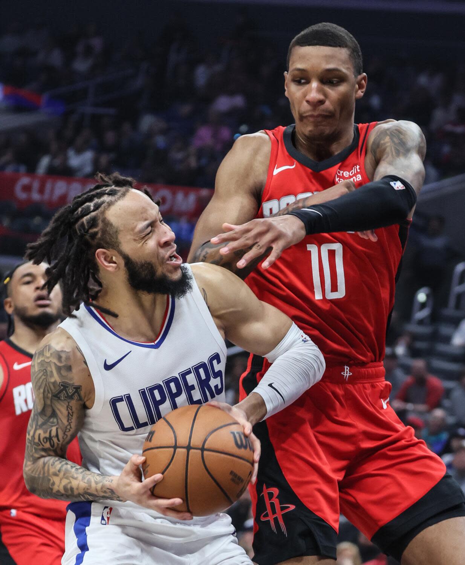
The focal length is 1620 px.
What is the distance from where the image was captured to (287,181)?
6668 mm

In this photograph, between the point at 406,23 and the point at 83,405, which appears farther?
the point at 406,23

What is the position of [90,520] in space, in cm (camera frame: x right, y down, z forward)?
(-51, 85, 577)

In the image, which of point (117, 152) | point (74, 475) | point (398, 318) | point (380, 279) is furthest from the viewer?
point (117, 152)

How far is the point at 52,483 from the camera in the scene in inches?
221

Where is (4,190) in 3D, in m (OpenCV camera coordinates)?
(-3.27, -1.33, 23.23)

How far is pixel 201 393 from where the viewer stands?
236 inches

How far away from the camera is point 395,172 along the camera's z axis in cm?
634

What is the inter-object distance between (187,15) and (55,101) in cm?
393

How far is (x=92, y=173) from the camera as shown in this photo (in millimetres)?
25906

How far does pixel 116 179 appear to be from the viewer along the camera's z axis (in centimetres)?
645

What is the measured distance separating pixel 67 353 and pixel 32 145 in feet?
73.8

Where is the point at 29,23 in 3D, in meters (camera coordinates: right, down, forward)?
(-4.30, -5.48, 34.25)

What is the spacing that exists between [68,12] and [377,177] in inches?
1128

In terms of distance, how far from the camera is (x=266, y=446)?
252 inches

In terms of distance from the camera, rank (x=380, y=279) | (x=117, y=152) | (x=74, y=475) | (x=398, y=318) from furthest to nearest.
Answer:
(x=117, y=152), (x=398, y=318), (x=380, y=279), (x=74, y=475)

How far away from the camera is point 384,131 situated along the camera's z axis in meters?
6.79

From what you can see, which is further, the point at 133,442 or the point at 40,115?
the point at 40,115

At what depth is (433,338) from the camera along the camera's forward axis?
2209 centimetres

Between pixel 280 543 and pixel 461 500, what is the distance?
740mm

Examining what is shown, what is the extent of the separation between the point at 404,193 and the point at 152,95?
79.5ft

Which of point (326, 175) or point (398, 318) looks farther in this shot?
point (398, 318)

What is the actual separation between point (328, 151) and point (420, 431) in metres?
8.87
